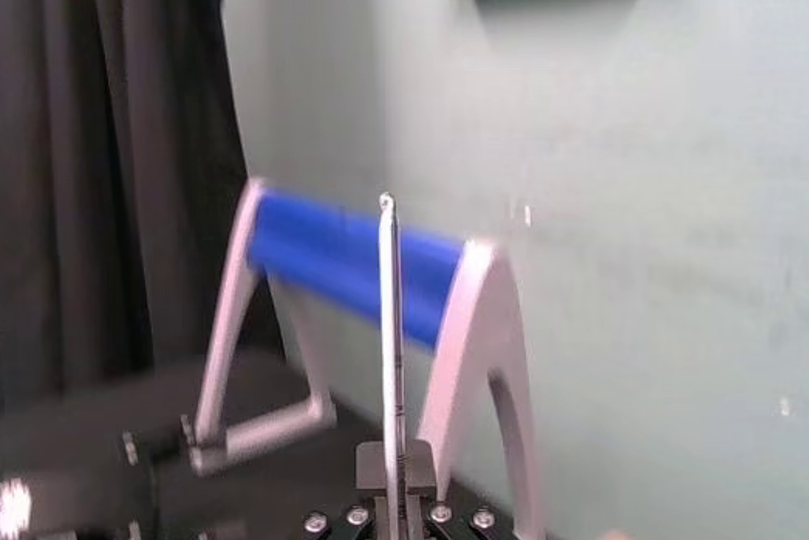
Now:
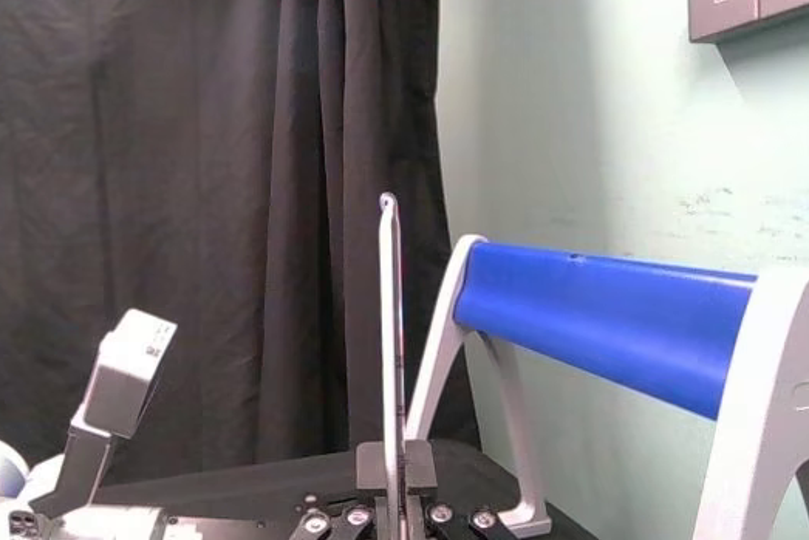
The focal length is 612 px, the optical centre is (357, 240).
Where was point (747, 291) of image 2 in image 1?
[459, 259]
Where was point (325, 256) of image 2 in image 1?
[118, 180]
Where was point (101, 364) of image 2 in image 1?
out of view
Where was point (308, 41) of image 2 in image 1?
out of view
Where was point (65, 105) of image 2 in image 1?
out of view
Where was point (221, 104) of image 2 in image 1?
out of view
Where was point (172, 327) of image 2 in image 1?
out of view
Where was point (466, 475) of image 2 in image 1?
[267, 382]
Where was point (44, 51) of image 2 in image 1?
out of view
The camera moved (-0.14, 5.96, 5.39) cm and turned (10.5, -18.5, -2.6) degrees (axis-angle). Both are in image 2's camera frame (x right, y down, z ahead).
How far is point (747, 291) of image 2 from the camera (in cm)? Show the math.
Match in image 1: (459, 259)
Lens distortion: small
Corrected for the turn = (459, 259) rotated by (-10.5, 18.5, 2.6) degrees = (684, 394)
Shift in y = 394 - 291 = 103 px
Pixels from centre = 394 - 240 = 154 px
Depth = (focal length × move down - pixels from centre × move ahead) / shift = (612 × 5.96 - 154 × 5.39) / 103 = (3647.52 - 830.06) / 103 = 2817.46 / 103 = 27.4 cm
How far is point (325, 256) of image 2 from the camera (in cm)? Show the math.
Match in image 1: (118, 180)
Lens distortion: small
Corrected for the turn = (118, 180) rotated by (-10.5, 18.5, 2.6) degrees = (328, 288)
Shift in y = 288 - 256 = 32 px
Pixels from centre = 288 - 240 = 48 px
Depth = (focal length × move down - pixels from centre × move ahead) / shift = (612 × 5.96 - 48 × 5.39) / 32 = (3647.52 - 258.72) / 32 = 3388.8 / 32 = 105.9 cm
